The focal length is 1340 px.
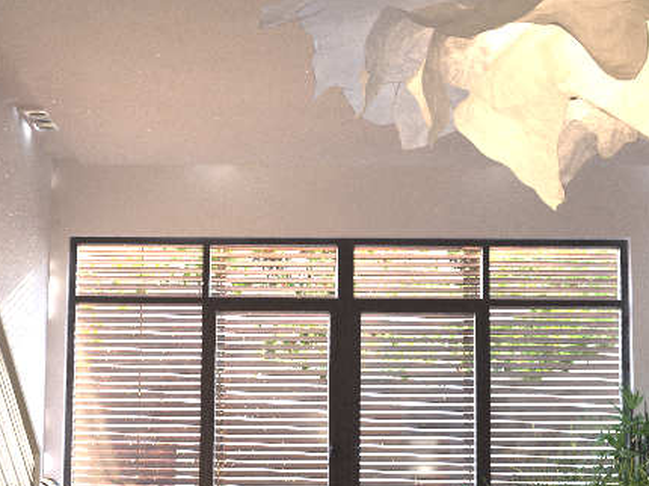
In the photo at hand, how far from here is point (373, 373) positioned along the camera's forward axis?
10910 mm

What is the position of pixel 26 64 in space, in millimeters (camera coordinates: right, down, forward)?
(-1806, -1081, 8082)

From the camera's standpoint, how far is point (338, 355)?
10.9 m

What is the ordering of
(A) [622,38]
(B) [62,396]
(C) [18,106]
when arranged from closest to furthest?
(A) [622,38], (C) [18,106], (B) [62,396]

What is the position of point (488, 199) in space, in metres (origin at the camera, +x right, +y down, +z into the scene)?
(1.32, -0.34, 10.99)

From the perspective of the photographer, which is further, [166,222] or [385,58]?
[166,222]

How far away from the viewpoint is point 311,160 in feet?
34.6

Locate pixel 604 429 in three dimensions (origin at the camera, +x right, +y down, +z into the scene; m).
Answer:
(2.25, 1.51, 10.86)

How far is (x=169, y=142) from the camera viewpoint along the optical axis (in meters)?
9.97

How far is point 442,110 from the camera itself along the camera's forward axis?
237 cm

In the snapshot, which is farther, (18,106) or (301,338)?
(301,338)

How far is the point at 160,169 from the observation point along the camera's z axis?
10987 millimetres

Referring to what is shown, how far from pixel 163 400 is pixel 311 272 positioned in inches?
63.4

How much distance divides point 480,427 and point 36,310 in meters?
3.66

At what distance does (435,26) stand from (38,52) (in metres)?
6.04

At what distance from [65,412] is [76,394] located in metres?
0.18

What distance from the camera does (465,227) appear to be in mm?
10957

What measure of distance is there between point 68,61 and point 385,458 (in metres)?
4.44

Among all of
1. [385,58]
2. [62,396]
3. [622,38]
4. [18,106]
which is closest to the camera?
[622,38]

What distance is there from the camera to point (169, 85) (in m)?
8.53

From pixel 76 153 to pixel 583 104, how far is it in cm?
799

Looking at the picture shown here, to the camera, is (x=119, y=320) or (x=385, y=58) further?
(x=119, y=320)

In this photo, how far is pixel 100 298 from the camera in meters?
10.9
